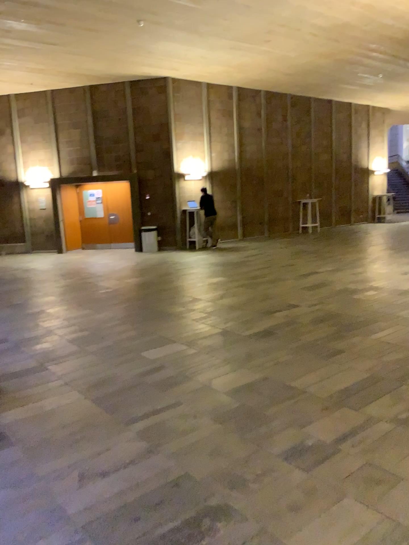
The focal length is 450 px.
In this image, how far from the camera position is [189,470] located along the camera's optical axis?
7.83ft

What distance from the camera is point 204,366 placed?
386 centimetres

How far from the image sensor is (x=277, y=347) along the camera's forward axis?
424 cm

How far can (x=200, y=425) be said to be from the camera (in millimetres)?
2854

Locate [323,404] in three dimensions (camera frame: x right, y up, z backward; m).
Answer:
(0.81, -0.93, -3.05)

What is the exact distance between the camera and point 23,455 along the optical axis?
2596mm

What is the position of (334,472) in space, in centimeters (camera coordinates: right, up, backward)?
(67, -105, -231)

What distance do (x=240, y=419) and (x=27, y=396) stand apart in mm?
1655

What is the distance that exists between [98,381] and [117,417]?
0.69m

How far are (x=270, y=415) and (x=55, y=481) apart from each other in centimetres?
135

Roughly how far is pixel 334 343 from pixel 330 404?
130cm

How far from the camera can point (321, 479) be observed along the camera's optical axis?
7.44ft

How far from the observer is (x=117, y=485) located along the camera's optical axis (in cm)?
229

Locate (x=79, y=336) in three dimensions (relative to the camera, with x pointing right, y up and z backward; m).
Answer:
(-1.34, -0.75, -4.88)

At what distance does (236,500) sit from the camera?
2135 mm

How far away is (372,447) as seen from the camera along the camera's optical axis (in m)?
2.51
